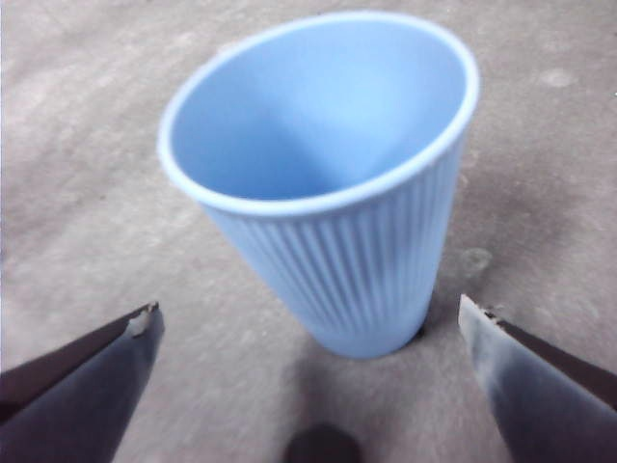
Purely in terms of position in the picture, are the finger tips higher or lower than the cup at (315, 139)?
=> lower
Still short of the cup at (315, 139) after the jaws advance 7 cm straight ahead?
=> no
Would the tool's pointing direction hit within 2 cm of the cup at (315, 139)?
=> no
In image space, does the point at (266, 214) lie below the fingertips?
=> no
